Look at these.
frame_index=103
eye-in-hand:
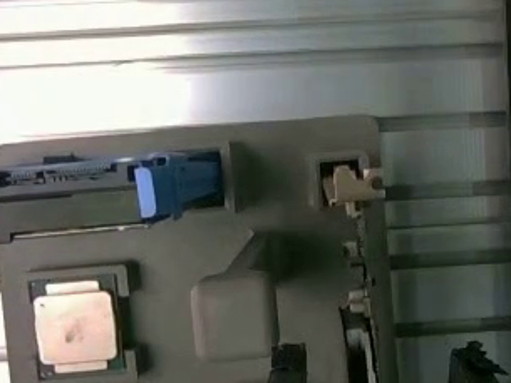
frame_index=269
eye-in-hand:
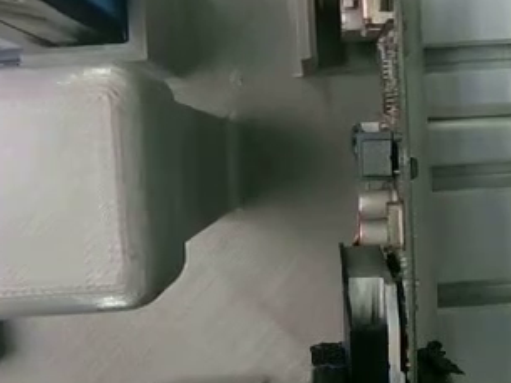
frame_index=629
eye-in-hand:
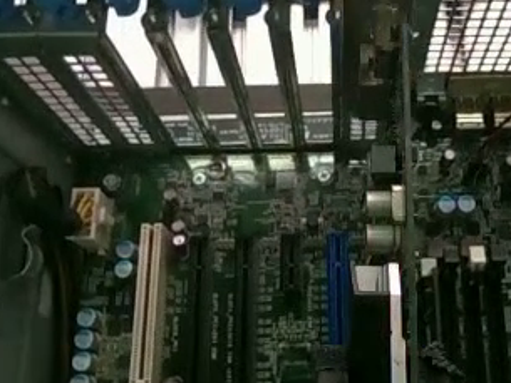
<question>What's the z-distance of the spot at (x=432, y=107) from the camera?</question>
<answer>298 mm</answer>
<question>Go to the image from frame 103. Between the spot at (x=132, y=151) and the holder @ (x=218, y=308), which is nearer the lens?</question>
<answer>The holder @ (x=218, y=308)</answer>
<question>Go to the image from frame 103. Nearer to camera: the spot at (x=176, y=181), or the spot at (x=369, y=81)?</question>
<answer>The spot at (x=176, y=181)</answer>
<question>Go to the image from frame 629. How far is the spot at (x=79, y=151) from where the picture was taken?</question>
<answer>321 mm</answer>
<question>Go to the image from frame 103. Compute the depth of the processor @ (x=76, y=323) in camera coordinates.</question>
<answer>376 mm</answer>
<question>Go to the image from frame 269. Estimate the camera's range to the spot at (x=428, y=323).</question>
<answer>221 mm</answer>
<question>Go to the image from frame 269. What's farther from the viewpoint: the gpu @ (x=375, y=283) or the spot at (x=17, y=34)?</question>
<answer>The spot at (x=17, y=34)</answer>
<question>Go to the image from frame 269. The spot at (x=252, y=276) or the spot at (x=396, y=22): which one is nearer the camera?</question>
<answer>The spot at (x=396, y=22)</answer>
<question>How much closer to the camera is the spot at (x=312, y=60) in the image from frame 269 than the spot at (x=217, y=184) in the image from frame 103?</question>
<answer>144 mm</answer>
